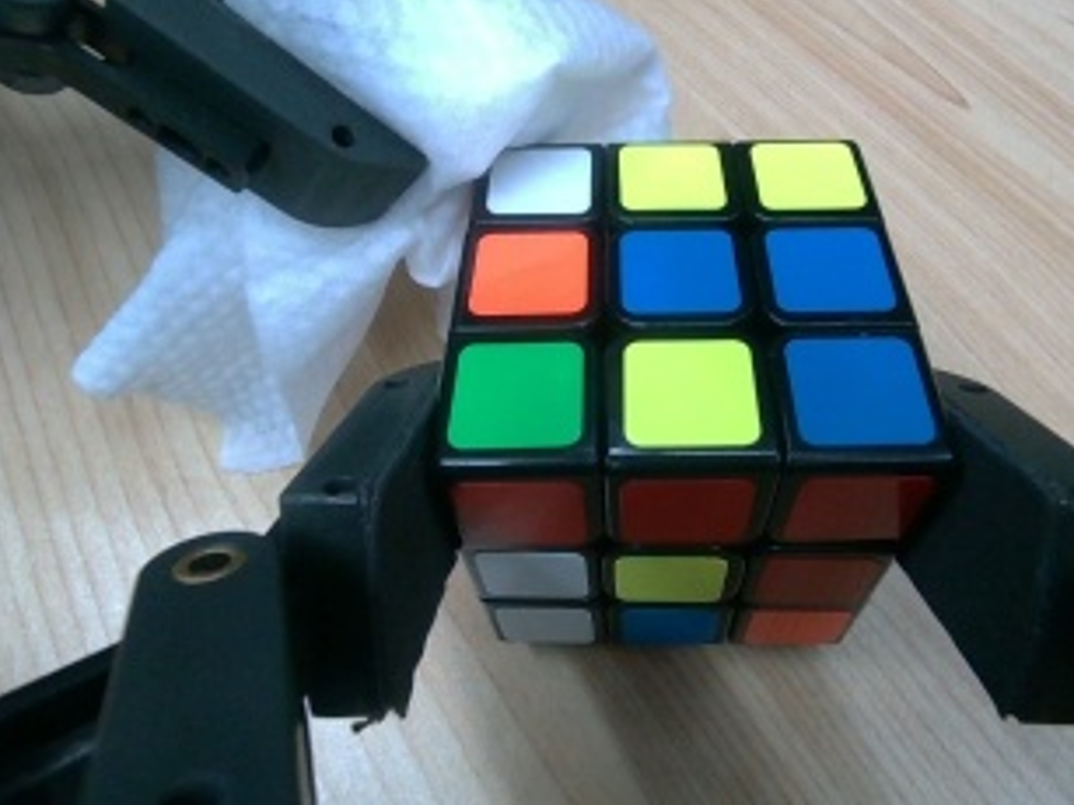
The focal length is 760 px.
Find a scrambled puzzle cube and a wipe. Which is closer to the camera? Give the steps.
Scrambled puzzle cube: at (680, 341), depth ≈ 7.7 cm
Wipe: at (281, 299), depth ≈ 11.5 cm
Comparison: 7.7 < 11.5
Closer to the camera: scrambled puzzle cube
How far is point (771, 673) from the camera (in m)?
0.13
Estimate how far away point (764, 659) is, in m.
0.13
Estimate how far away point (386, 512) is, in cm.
6.3
